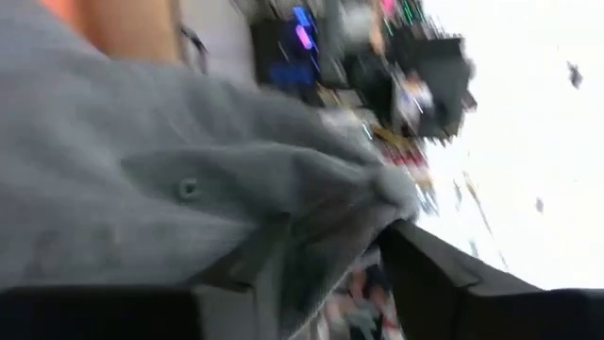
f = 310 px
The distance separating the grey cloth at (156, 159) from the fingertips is 2.6 inches.
